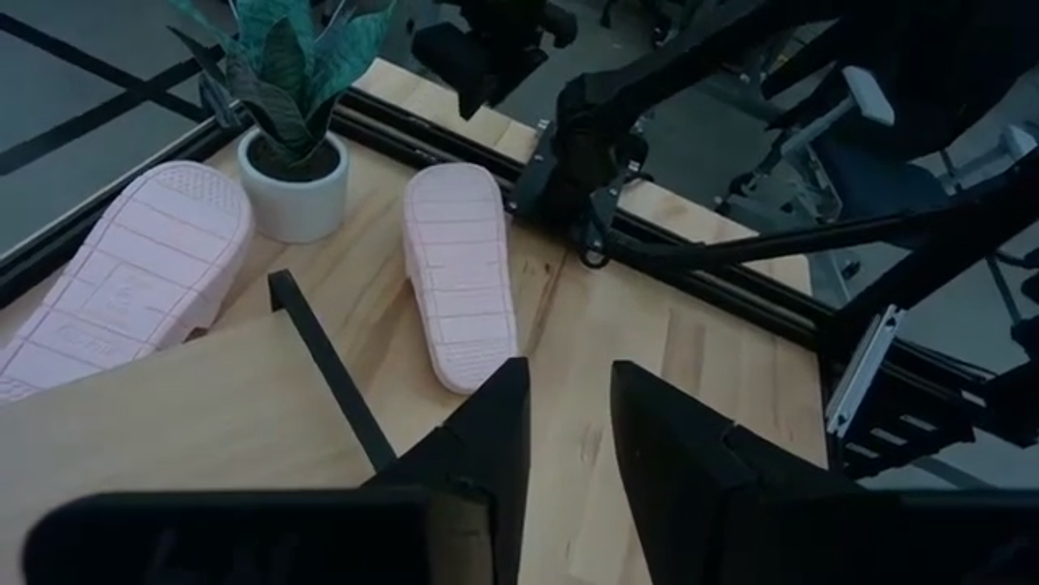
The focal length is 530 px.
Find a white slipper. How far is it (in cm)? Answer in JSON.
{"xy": [456, 257], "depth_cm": 48.8}
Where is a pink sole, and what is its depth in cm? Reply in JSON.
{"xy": [142, 285], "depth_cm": 37.9}
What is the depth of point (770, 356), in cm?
62.3
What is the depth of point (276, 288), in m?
0.28
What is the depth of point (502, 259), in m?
0.50
